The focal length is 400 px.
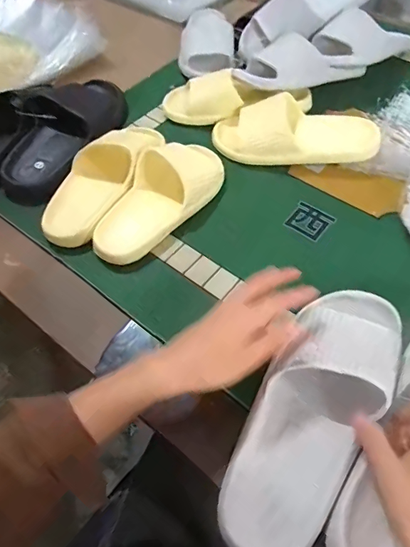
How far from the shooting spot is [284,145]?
0.611 metres

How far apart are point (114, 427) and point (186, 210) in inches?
11.97

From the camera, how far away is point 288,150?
0.610 meters

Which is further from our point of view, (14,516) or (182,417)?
(182,417)

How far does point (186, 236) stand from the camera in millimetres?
568

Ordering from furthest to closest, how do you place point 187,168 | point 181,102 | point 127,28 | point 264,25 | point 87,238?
point 127,28, point 264,25, point 181,102, point 187,168, point 87,238

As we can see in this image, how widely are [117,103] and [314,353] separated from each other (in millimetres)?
580

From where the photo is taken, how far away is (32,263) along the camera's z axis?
54.3 centimetres

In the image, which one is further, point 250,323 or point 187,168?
point 187,168

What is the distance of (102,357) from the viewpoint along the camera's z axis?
18.15 inches

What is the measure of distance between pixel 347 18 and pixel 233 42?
214mm

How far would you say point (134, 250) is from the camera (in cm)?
51.7

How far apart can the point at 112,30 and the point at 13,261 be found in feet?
2.474

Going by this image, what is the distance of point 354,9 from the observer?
0.721m

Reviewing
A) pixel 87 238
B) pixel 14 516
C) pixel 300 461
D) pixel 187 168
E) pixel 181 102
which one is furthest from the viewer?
pixel 181 102

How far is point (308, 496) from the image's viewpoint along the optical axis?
13.71 inches

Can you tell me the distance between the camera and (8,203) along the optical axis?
58.8 centimetres

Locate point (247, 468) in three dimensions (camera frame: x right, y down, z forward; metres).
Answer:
(0.038, 0.174, 0.360)

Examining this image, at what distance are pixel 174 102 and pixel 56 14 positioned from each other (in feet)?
1.400

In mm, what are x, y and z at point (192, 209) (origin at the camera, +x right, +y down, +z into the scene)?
(-17, -90, 556)

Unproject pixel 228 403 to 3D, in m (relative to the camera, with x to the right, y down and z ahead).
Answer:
(0.024, 0.136, 0.420)

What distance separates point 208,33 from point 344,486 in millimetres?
760

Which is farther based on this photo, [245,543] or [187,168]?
[187,168]
